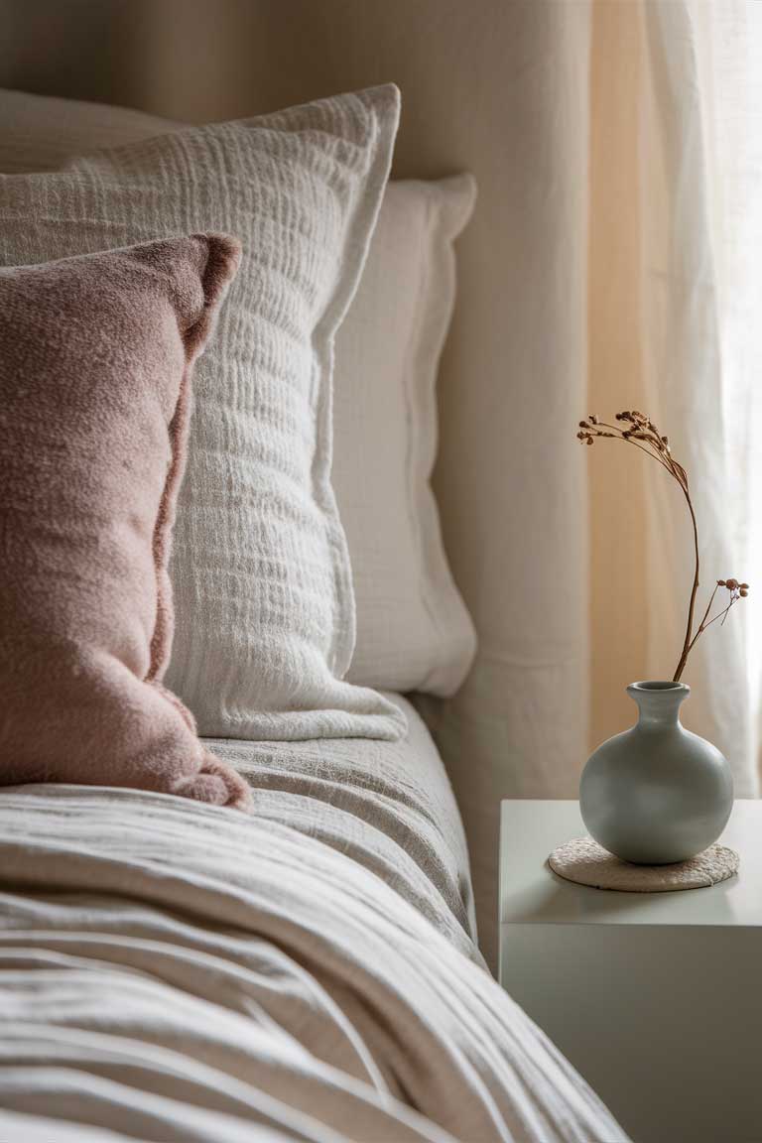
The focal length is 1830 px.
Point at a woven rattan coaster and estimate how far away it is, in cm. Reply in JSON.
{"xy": [641, 877], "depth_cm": 134.9}
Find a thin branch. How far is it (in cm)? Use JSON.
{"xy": [678, 473], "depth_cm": 154.1}
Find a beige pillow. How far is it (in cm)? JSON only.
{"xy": [401, 444], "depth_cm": 180.9}
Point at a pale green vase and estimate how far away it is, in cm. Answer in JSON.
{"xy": [657, 784], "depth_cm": 134.2}
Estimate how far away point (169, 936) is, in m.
1.012
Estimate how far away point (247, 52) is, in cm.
198.4
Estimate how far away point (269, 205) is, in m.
1.558
